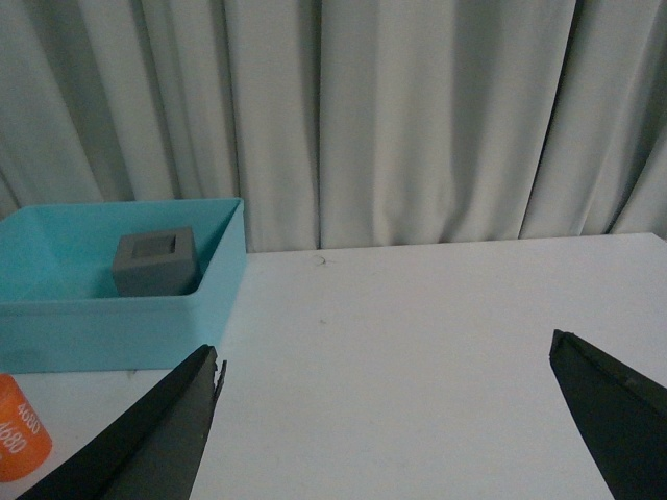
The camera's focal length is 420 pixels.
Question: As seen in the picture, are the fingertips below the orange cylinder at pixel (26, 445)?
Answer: no

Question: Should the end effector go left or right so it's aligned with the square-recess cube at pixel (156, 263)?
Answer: left

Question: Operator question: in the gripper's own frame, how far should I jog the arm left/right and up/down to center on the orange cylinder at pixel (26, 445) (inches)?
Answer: left by 10.5 in, down by 9.5 in

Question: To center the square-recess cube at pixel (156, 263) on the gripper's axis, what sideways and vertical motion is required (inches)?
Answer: left by 8.4 in, down by 7.0 in

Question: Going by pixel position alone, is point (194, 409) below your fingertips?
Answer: yes

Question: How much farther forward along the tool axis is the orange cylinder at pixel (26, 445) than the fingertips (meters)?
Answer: 0.142 m

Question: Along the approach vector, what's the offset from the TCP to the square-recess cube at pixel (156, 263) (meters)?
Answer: 0.334 m

